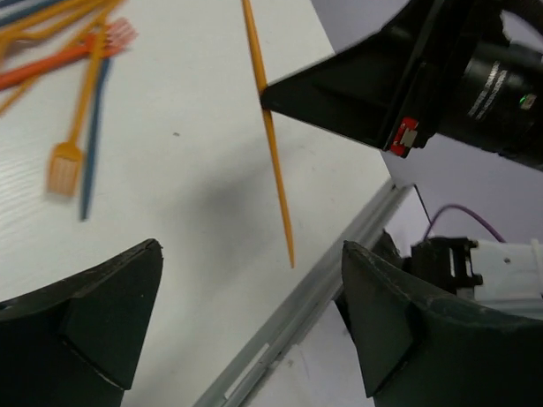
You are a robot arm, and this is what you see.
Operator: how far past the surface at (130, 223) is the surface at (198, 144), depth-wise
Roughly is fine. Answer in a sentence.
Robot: The surface at (198, 144) is farther from the camera than the surface at (130, 223) by 74mm.
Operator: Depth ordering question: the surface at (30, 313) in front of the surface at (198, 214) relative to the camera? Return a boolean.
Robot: True
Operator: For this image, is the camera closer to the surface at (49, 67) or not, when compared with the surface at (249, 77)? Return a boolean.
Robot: True
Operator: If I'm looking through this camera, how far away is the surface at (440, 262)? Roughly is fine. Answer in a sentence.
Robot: The picture puts the surface at (440, 262) at a depth of 429mm.
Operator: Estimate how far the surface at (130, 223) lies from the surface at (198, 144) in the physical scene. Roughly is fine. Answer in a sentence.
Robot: The vector from the surface at (198, 144) to the surface at (130, 223) has a length of 117mm.
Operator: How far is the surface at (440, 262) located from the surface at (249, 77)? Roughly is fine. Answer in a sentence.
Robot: The estimated distance from the surface at (249, 77) to the surface at (440, 262) is 337mm.
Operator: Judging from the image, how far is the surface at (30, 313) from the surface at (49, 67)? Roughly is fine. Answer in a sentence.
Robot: A straight line from the surface at (30, 313) to the surface at (49, 67) would be 277mm long.
